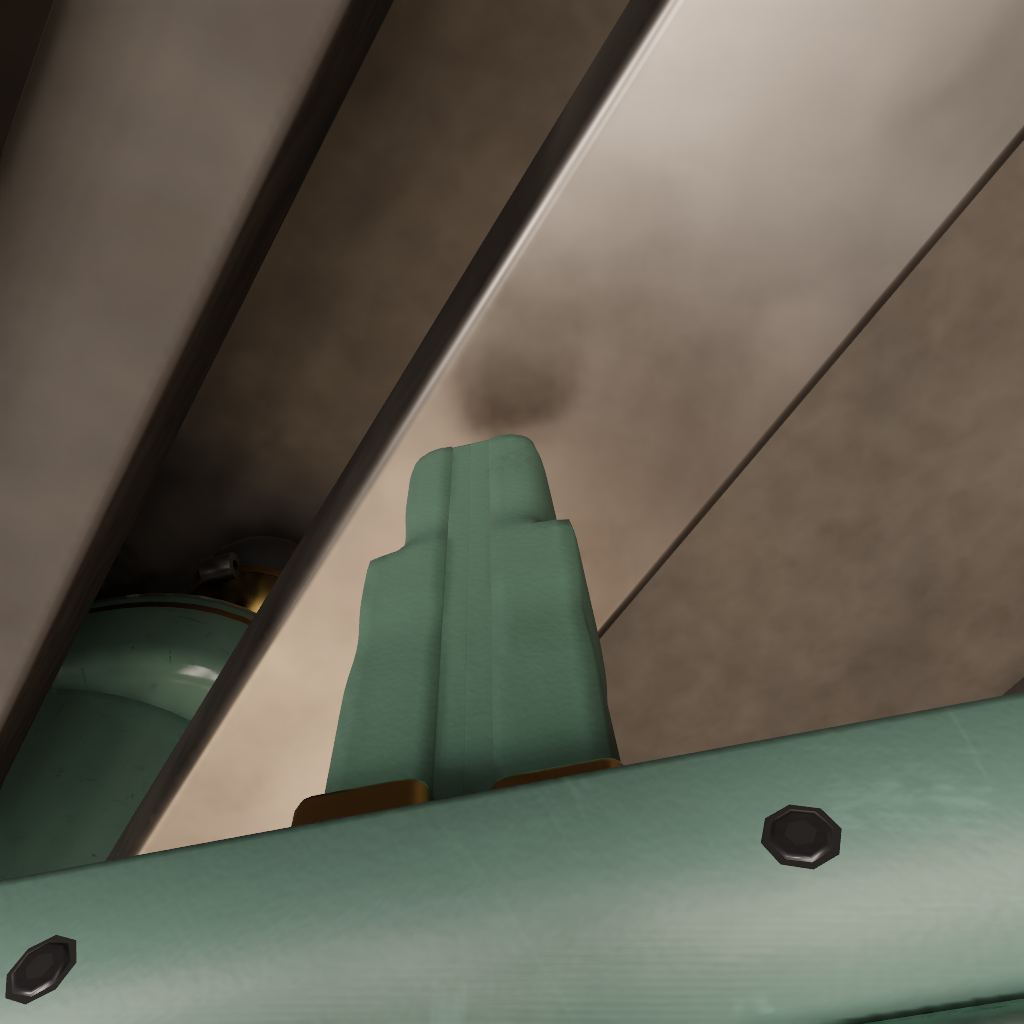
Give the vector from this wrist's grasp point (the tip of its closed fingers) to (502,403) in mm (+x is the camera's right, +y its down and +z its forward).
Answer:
(3, -16, 10)

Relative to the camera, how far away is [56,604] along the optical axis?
0.742 ft

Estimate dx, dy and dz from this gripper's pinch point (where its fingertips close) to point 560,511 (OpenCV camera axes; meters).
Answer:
(0.013, 0.003, 0.022)

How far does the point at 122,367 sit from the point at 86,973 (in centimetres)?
15.6

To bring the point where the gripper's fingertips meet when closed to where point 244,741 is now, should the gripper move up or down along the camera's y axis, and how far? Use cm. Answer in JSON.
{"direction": "down", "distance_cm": 5.3}

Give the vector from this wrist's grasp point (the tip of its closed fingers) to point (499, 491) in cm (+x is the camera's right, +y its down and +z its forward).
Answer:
(0.3, 0.0, -2.2)

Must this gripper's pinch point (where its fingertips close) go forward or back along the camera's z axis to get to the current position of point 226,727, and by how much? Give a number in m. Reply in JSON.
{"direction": "forward", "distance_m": 0.047}

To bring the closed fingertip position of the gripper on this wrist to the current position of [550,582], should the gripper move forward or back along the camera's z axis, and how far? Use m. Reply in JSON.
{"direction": "back", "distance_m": 0.044}

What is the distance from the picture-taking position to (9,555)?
0.217 metres

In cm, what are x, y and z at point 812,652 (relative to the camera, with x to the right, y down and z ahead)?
(37.0, 17.3, 114.4)

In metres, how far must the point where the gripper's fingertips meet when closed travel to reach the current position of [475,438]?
0.017

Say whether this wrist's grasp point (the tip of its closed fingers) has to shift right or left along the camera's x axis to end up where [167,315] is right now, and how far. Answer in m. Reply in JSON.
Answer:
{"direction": "left", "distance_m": 0.066}

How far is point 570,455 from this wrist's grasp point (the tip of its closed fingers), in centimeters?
2.3

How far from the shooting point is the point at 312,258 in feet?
2.888

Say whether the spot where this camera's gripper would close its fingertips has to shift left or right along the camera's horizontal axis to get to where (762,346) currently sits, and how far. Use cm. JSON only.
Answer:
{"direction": "right", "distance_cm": 4.7}

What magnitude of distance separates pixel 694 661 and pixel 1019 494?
413 mm

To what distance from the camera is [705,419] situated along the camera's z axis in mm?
165

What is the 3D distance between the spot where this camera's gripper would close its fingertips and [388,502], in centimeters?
2.7

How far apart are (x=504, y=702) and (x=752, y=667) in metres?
1.117

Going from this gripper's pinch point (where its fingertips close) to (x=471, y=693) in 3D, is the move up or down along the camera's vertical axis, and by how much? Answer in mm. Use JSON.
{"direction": "down", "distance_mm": 22}
